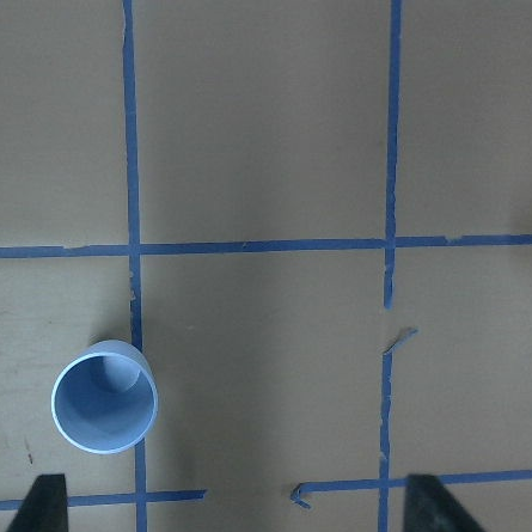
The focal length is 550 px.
For alignment with the cup at (104, 403), the direction of travel is left.
Along where the gripper points, the separation between its tips and the cup at (104, 403) is 330 millimetres.
